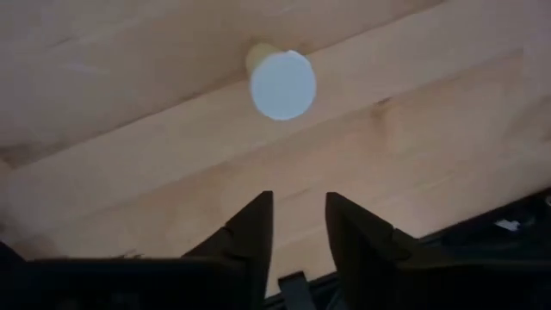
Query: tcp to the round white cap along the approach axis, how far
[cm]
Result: 2.7 centimetres.
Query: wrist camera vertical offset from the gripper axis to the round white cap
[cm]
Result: 4.7 centimetres up.
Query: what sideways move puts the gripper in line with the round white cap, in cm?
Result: 0.8 centimetres to the left.
